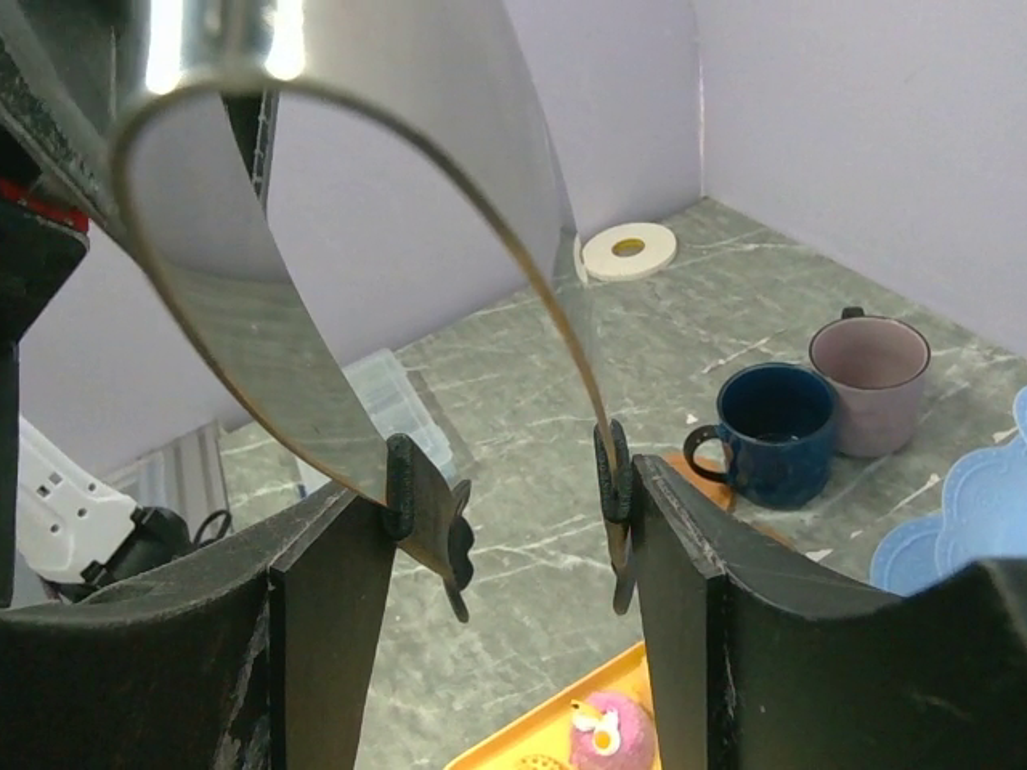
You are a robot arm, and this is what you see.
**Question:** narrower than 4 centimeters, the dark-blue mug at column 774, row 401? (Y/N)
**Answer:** N

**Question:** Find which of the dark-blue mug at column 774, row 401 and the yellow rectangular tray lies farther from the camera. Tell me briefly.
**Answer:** Farther: the dark-blue mug

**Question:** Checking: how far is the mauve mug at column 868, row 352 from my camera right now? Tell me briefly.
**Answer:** Around 58.8 centimeters.

